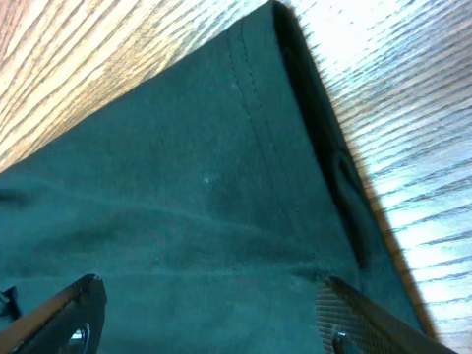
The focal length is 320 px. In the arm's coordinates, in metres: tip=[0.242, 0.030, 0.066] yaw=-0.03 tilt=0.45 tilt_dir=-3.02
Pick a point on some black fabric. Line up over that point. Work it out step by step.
Black fabric: at (191, 198)
Going straight down, the gripper lands at: (272, 190)
Error right in the picture ≈ -0.041 m
Error up in the picture ≈ -0.013 m
Picture right, in the arm's axes = (cos(yaw), sin(yaw)) = (cos(-0.03), sin(-0.03)) = (1.000, -0.030)
Picture up, in the arm's axes = (-sin(yaw), cos(yaw)) = (0.030, 1.000)
Move = error right × picture right + error up × picture up = -0.041 × (1.000, -0.030) + (-0.013) × (0.030, 1.000) = (-0.041, -0.012) m
New position = tip + move = (0.242, 0.030) + (-0.041, -0.012) = (0.201, 0.018) m
Length of the move = √((-0.041)² + (-0.012)²) = 0.043 m
Lined up before moving (within 0.02 m)? 0.043 ≥ 0.02, so no
